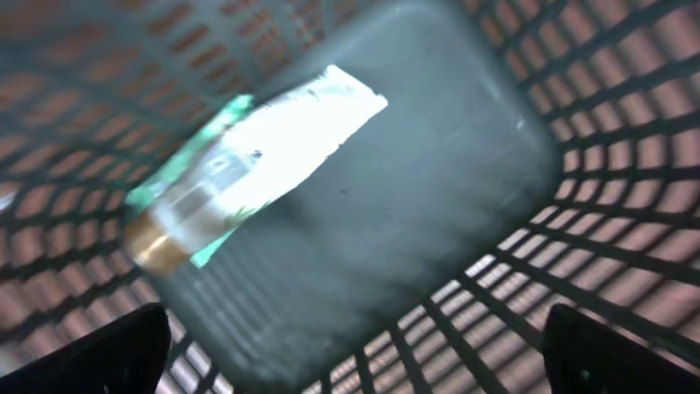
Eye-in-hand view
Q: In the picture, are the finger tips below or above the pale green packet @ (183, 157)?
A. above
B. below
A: B
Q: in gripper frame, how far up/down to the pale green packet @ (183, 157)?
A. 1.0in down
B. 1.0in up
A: A
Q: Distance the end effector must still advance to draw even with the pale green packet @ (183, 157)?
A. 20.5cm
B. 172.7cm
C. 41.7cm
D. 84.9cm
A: A
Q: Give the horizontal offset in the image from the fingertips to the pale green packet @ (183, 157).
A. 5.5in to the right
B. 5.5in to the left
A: B
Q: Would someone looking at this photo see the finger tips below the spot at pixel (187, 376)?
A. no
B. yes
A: A
